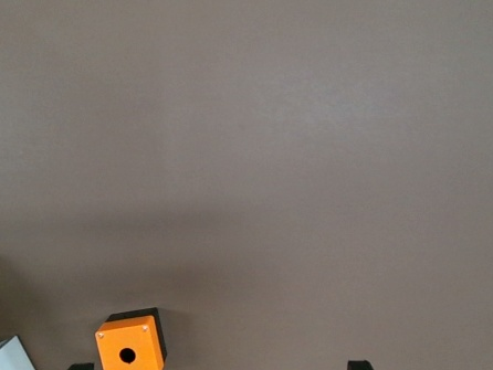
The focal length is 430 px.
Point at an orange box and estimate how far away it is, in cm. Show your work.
Location: (130, 339)
Edges: (100, 352), (164, 341)
Size in the image = √((164 − 100)² + (352 − 341)²) = 65 px
Physical size ≈ 8.6 cm
Depth = focal length × physical size / size in the image = 430 × 8.6 / 65 = 56.9 cm
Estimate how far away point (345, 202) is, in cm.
59.8
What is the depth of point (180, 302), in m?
0.62
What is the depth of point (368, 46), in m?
0.57
